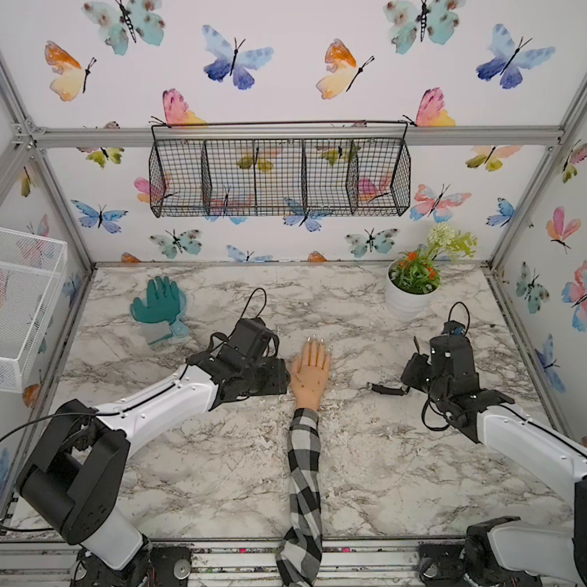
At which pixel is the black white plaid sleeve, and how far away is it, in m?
(304, 536), 0.745 m
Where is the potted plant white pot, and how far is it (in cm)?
(414, 276), 99.8 cm
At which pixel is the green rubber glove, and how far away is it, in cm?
(167, 301), 114.1 cm
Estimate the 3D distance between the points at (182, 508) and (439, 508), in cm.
49.3
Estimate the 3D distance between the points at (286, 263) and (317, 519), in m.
0.713
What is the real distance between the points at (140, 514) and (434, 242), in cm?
87.8
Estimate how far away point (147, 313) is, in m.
1.116
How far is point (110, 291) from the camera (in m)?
1.176
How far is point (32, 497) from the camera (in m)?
0.465
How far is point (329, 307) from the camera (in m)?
1.142
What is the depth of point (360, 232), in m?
1.202
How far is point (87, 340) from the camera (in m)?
1.077
